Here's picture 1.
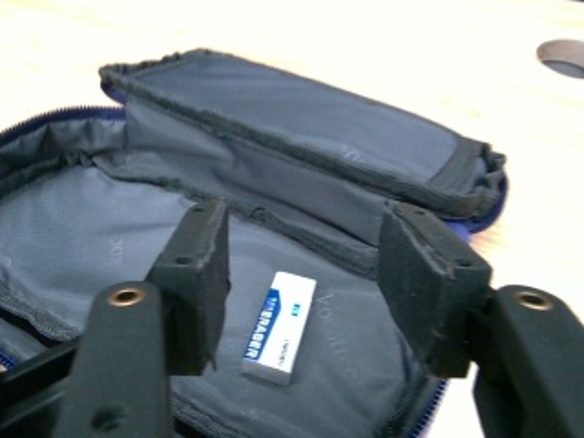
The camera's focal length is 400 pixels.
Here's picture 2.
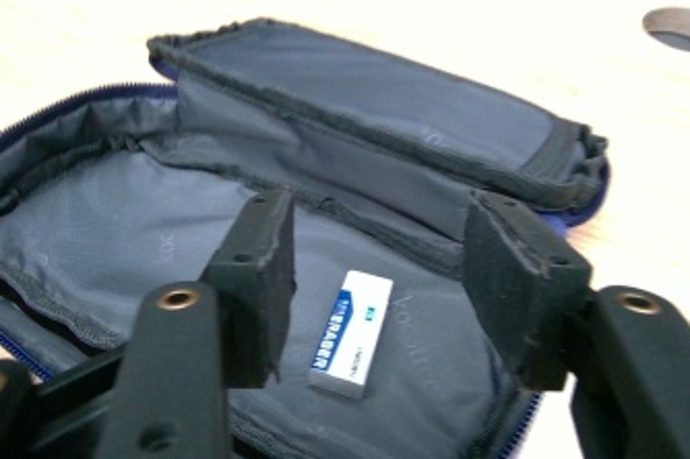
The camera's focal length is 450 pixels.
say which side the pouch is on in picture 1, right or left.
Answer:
Left.
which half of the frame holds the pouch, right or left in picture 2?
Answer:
Left.
